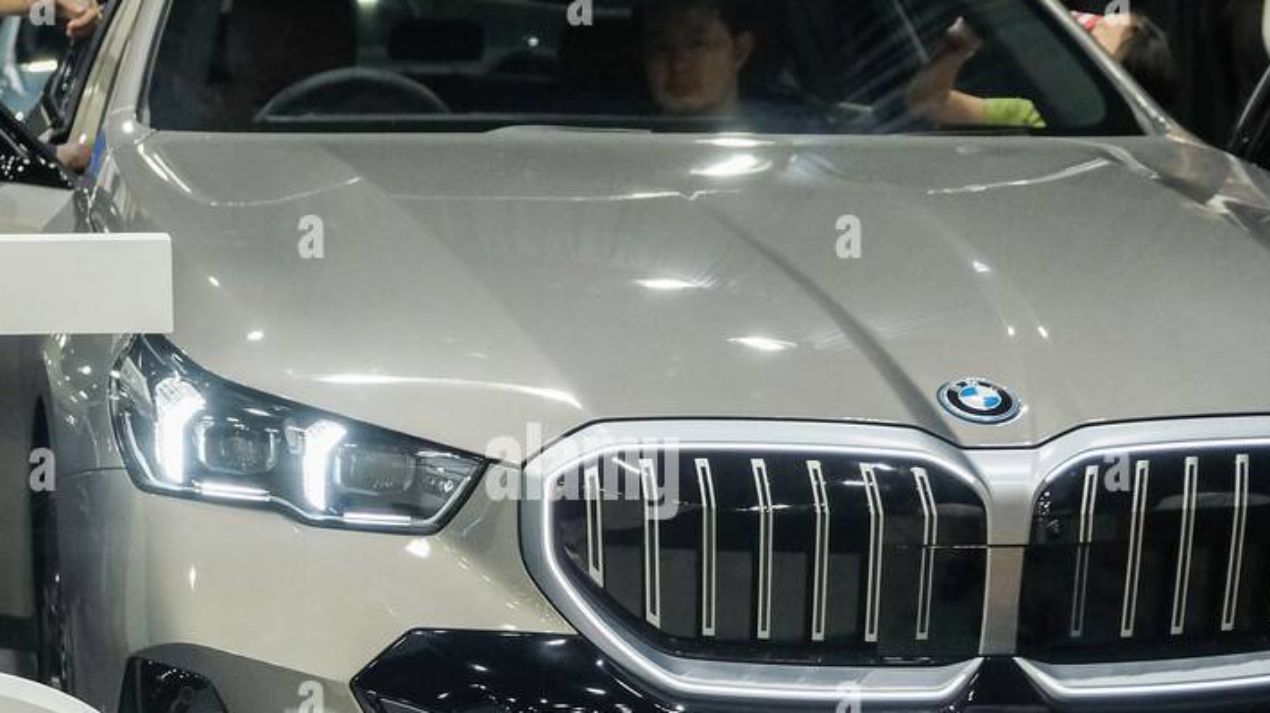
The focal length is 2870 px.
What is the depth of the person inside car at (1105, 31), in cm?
352.9
